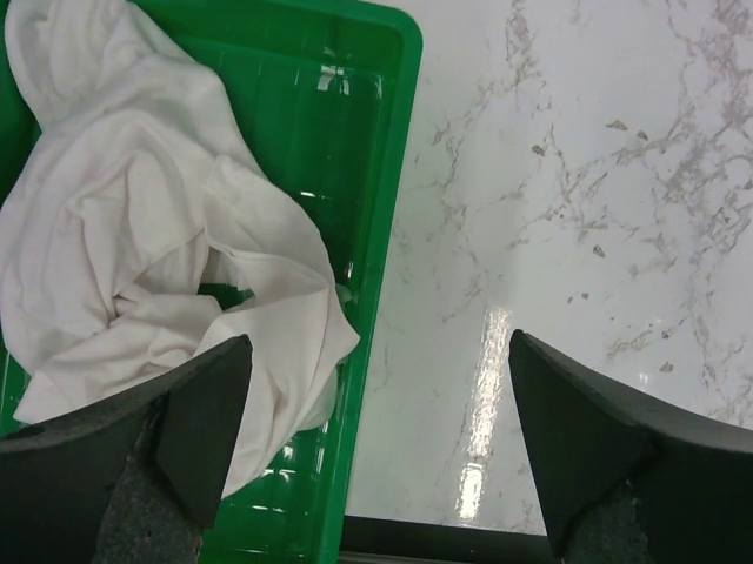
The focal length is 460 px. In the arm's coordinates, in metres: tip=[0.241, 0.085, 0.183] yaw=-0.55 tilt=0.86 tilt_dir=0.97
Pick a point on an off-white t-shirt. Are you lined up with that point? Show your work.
Off-white t-shirt: at (153, 235)
Going straight down, the gripper lands at: (367, 312)
Offset right in the picture ≈ -0.118 m
Offset up in the picture ≈ 0.044 m
Picture right, in the arm's axes = (cos(yaw), sin(yaw)) = (cos(-0.55), sin(-0.55)) = (0.853, -0.523)
Picture up, in the arm's axes = (-sin(yaw), cos(yaw)) = (0.523, 0.853)
Move = offset right × picture right + offset up × picture up = -0.118 × (0.853, -0.523) + 0.044 × (0.523, 0.853) = (-0.078, 0.099) m
Target = tip + move = (0.241, 0.085) + (-0.078, 0.099) = (0.163, 0.184) m
Length of the move = √((-0.078)² + 0.099²) = 0.126 m
Lined up (within 0.02 m)? 0.126 ≥ 0.02, so no
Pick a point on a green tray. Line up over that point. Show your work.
Green tray: at (394, 141)
Going straight down, the gripper lands at: (367, 312)
Offset right in the picture ≈ 0.016 m
Offset up in the picture ≈ 0.097 m
Picture right, in the arm's axes = (cos(yaw), sin(yaw)) = (cos(-0.55), sin(-0.55)) = (0.853, -0.523)
Picture up, in the arm's axes = (-sin(yaw), cos(yaw)) = (0.523, 0.853)
Move = offset right × picture right + offset up × picture up = 0.016 × (0.853, -0.523) + 0.097 × (0.523, 0.853) = (0.064, 0.074) m
Target = tip + move = (0.241, 0.085) + (0.064, 0.074) = (0.305, 0.159) m
Length of the move = √(0.064² + 0.074²) = 0.098 m
Lined up before moving (within 0.02 m)? 0.098 ≥ 0.02, so no
